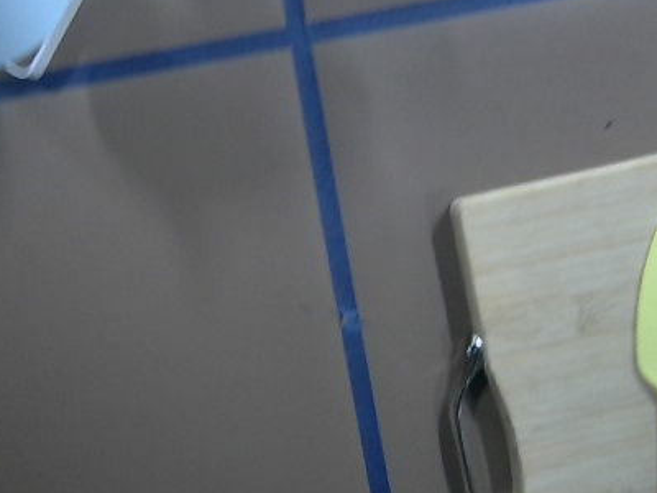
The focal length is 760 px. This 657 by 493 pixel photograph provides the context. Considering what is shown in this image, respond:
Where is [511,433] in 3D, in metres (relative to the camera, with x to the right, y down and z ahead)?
(0.085, 0.087, 0.362)

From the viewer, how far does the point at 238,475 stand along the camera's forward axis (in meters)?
0.370

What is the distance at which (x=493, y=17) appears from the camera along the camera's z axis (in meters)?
0.359

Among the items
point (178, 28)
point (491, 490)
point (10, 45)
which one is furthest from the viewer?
point (491, 490)

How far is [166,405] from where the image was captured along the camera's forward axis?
0.365m

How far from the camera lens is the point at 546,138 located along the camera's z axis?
365 millimetres

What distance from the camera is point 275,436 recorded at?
370 millimetres

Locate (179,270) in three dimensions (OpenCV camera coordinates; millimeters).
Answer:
(-71, 11, 360)

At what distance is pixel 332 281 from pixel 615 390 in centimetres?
14.0

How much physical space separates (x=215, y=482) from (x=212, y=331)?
7.3cm

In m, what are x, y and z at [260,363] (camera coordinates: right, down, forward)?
(-0.033, 0.056, 0.366)

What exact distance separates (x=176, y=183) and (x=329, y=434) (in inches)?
5.56

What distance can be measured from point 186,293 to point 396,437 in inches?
4.85

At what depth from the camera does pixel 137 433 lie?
0.365m

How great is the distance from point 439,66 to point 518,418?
0.169 metres

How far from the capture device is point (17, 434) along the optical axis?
36.0 centimetres

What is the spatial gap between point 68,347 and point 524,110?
244 mm

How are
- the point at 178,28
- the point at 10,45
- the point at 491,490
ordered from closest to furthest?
the point at 10,45 < the point at 178,28 < the point at 491,490

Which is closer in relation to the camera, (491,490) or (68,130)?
(68,130)

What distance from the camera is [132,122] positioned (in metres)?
0.353

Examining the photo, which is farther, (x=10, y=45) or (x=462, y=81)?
(x=462, y=81)

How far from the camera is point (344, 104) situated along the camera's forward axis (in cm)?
35.8
